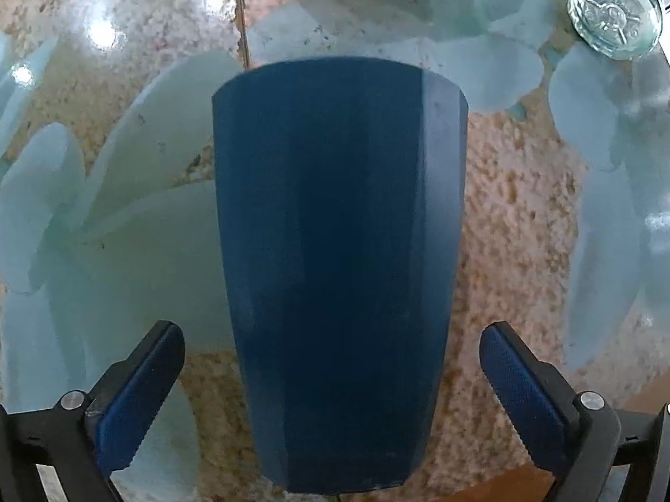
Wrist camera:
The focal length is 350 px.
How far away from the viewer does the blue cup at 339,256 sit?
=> 7.4 cm.
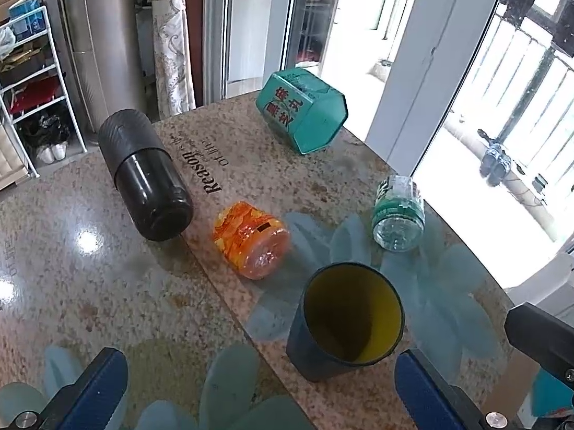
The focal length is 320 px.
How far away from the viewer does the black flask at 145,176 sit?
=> 31.5 cm.
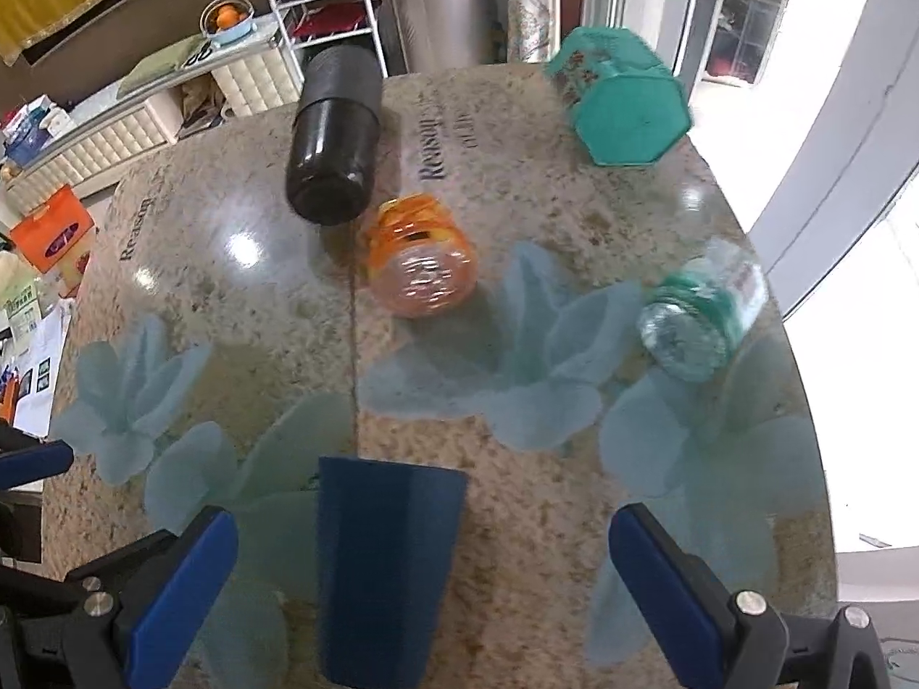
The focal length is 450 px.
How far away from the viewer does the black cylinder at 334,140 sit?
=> 28.9 cm.
